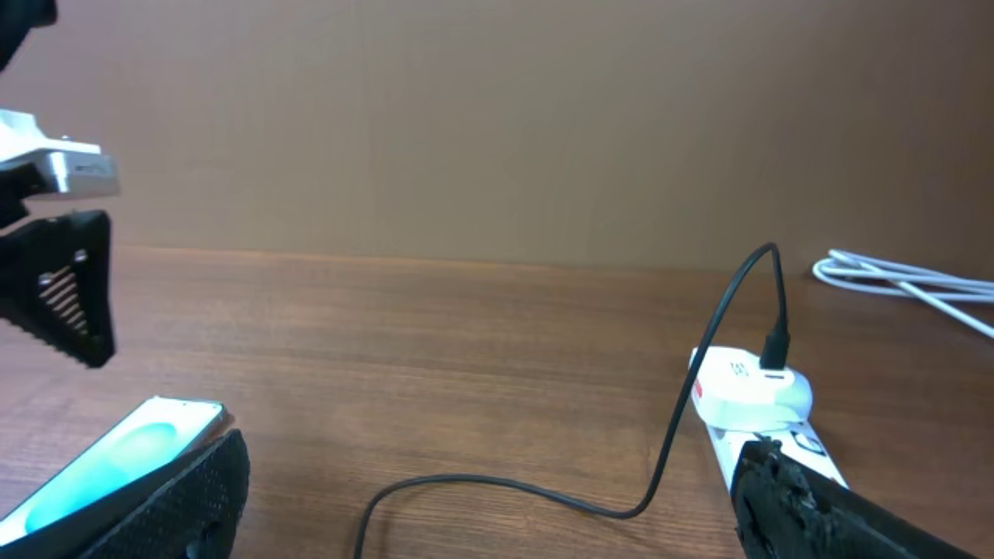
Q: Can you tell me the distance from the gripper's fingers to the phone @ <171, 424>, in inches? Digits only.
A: 14.1
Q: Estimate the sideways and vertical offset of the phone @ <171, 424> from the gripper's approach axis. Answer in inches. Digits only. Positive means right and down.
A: -9.2, 6.9
